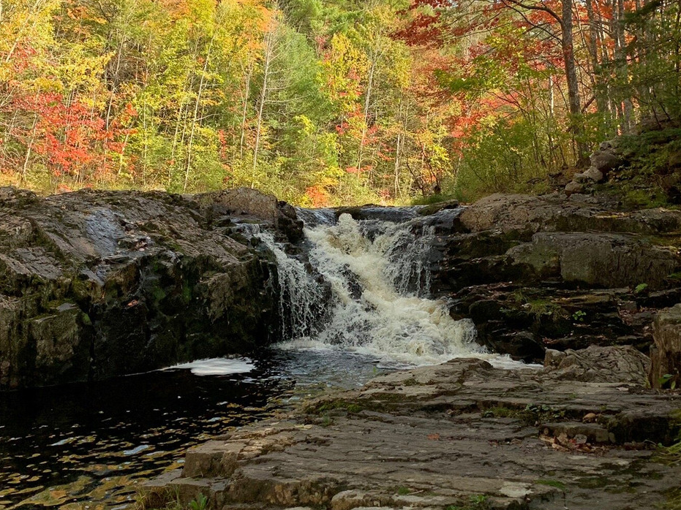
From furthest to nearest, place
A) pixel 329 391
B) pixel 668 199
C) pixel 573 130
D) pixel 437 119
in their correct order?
pixel 437 119, pixel 573 130, pixel 668 199, pixel 329 391

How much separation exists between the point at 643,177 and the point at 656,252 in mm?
2230

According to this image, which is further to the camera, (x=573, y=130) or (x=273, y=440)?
(x=573, y=130)

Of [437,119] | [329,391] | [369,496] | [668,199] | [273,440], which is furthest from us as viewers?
[437,119]

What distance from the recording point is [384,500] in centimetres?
234

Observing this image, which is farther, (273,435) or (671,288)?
(671,288)

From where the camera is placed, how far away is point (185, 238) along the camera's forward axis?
9.27 metres

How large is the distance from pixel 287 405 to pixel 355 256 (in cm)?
574

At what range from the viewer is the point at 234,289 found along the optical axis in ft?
30.3

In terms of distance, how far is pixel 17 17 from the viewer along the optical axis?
1391 cm

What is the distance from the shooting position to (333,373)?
7592mm

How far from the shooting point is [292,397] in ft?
21.2

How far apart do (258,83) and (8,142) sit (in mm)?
10514

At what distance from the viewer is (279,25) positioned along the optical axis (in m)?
22.9

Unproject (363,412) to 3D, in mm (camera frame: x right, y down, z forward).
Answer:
(164, 1090, 4005)

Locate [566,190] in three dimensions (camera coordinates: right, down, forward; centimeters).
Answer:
(425, -122, 1065)

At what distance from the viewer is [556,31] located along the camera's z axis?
43.6 feet

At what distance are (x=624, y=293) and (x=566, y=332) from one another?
0.98 m

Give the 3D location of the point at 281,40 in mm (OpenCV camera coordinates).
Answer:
(-2443, -8873, 23603)

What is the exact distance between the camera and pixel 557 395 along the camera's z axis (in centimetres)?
383

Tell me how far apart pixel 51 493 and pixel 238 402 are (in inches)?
96.4

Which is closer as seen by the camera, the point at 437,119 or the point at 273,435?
the point at 273,435

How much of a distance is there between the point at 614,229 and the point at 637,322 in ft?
6.03
